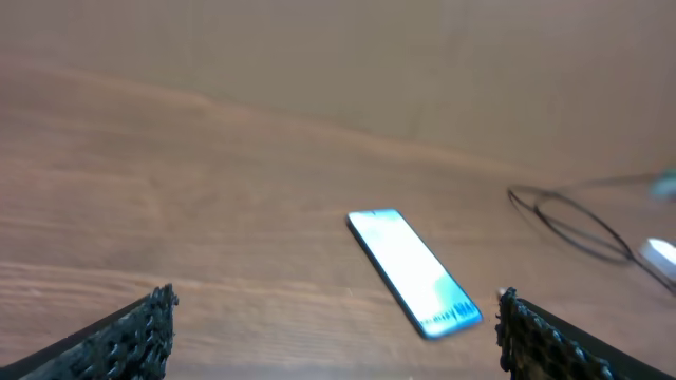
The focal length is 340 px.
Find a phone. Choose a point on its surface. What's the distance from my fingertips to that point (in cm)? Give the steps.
Where the fingertips would meet: at (335, 312), depth ≈ 9.5 cm
Phone: at (442, 311), depth ≈ 31.5 cm
Forward = object depth − fingertip depth = 31.5 − 9.5 = 22.0 cm
Right of the fingertips ≈ 9.6 cm
Down from the fingertips ≈ 7.8 cm
Distance = √(forward² + right² + down²) = √(22.0² + 9.6² + 7.8²) = 25.2 cm
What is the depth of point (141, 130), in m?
0.424
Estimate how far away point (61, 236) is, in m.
0.271
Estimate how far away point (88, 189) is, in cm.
32.1
